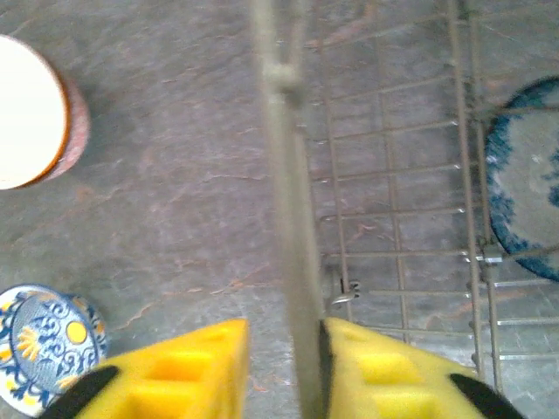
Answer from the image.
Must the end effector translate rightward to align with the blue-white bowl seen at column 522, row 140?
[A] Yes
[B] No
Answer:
A
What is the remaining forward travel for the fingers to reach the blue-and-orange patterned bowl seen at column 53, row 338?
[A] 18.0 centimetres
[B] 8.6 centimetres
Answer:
A
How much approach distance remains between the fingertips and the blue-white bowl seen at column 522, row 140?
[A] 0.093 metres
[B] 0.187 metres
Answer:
B
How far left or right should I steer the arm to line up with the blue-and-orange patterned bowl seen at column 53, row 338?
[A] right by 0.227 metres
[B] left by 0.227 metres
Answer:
B
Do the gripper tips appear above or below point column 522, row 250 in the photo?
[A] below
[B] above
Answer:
A
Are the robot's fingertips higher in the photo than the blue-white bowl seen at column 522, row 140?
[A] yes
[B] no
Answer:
B
